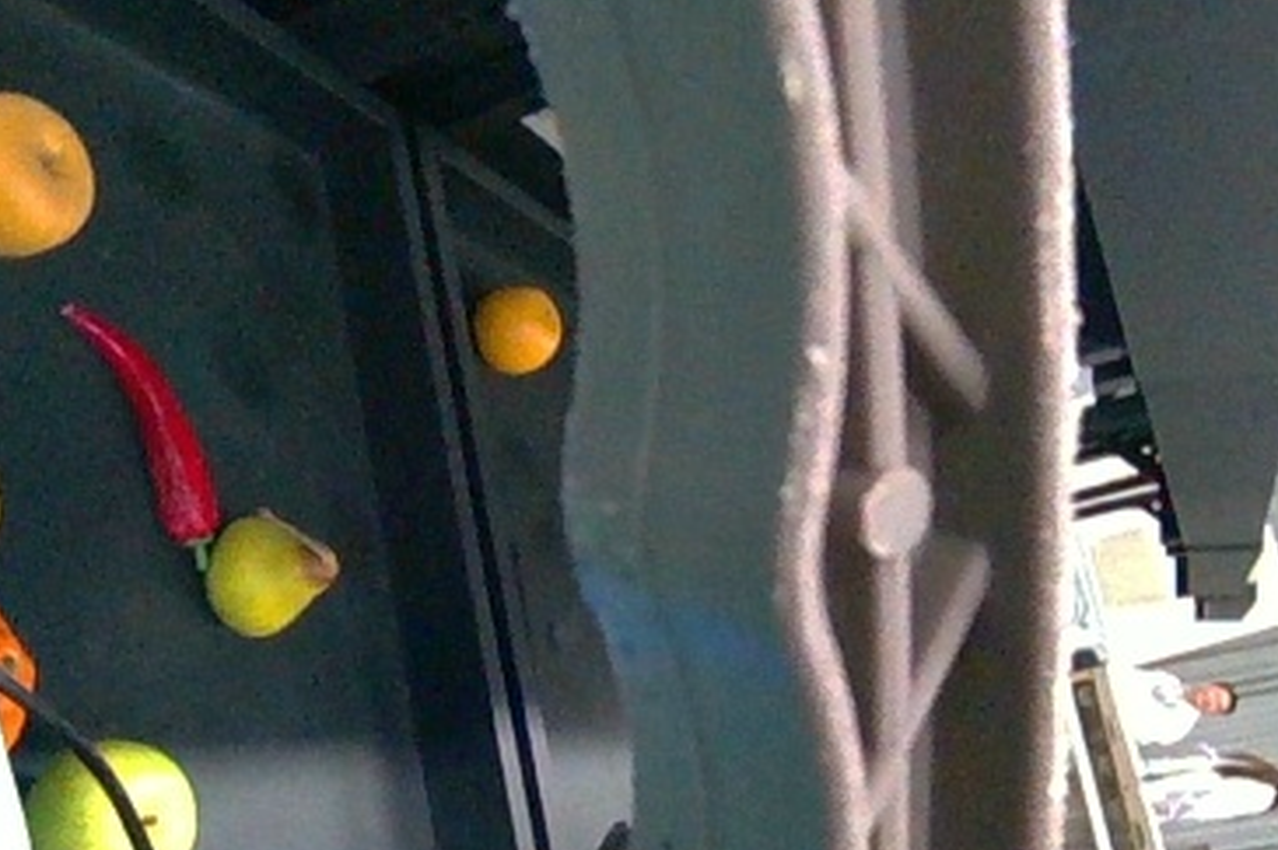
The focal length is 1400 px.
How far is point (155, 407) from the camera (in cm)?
77.5
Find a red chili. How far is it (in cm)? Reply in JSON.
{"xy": [145, 421], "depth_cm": 77.7}
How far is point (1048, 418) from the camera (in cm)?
6.6
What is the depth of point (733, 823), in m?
0.07
